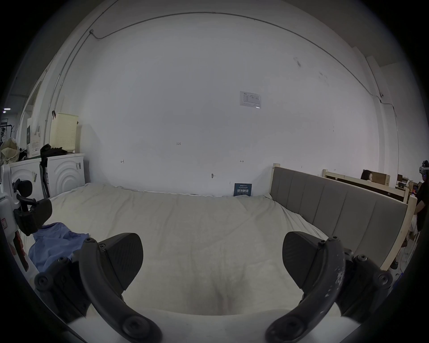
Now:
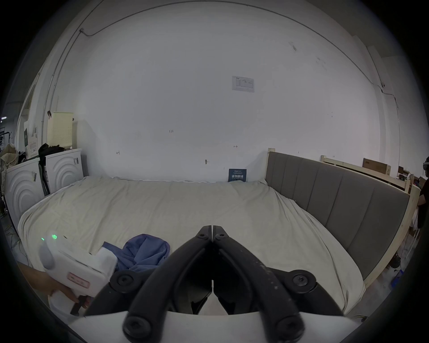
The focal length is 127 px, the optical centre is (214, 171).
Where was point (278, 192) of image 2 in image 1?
[284, 207]
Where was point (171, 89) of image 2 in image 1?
[180, 101]
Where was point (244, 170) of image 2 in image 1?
[250, 185]
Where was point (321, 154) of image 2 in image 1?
[323, 168]
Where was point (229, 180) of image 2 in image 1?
[235, 194]
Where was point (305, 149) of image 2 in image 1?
[308, 163]
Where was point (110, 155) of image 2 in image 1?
[113, 164]
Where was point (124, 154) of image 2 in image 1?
[129, 163]
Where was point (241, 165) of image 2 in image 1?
[247, 180]
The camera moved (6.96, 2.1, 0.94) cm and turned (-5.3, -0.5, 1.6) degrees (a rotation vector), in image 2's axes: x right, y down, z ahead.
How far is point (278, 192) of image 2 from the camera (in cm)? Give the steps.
Same point in image 1: (284, 207)
Lens distortion: too large to triangulate
Depth by eye ≈ 83.1 cm
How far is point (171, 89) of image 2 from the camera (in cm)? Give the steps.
Same point in image 1: (180, 101)
Lens distortion: too large to triangulate
Depth by eye ≈ 101.4 cm
